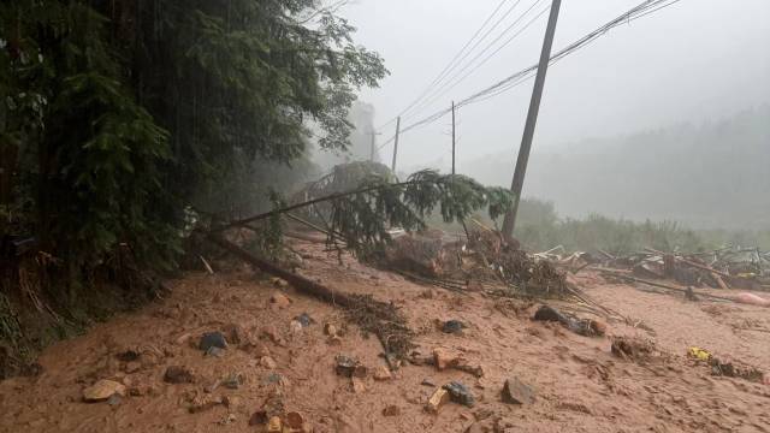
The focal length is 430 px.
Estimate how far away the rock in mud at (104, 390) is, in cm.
333.0
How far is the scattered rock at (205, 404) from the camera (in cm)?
332.6
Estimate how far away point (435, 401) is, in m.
3.598
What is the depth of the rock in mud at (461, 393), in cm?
366.0
